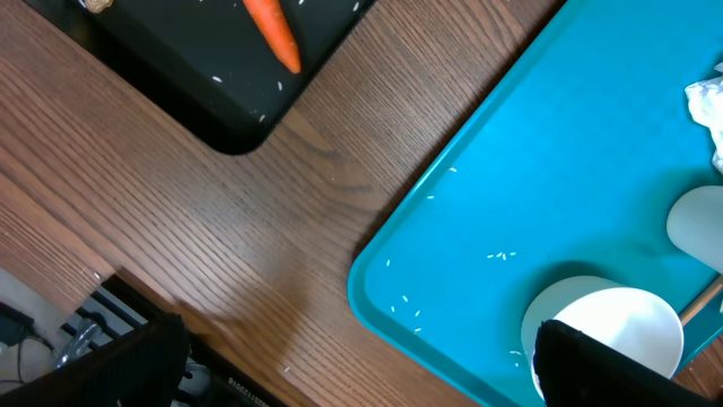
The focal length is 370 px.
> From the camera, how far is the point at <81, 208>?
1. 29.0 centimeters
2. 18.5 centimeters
1
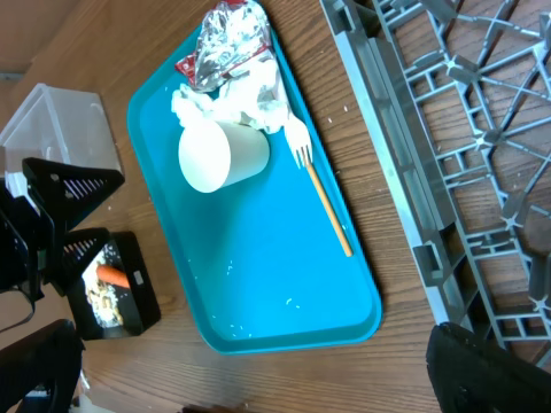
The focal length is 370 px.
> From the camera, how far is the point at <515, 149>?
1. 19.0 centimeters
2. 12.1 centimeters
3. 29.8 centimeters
3
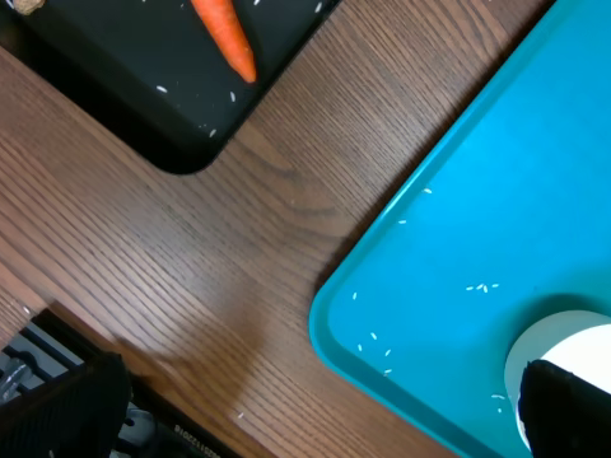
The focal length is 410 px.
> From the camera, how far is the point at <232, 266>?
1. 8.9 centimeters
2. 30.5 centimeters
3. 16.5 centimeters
2
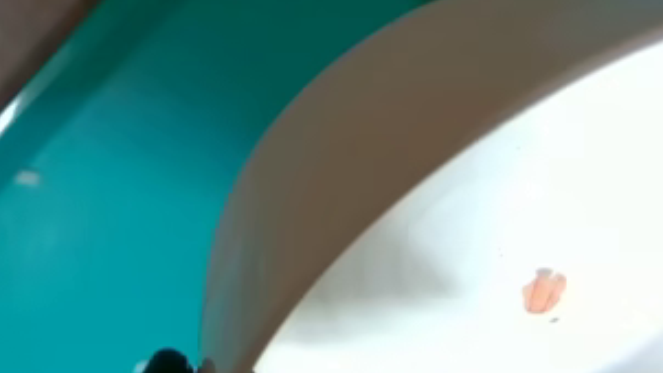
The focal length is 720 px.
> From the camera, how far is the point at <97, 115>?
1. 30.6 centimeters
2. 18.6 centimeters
2
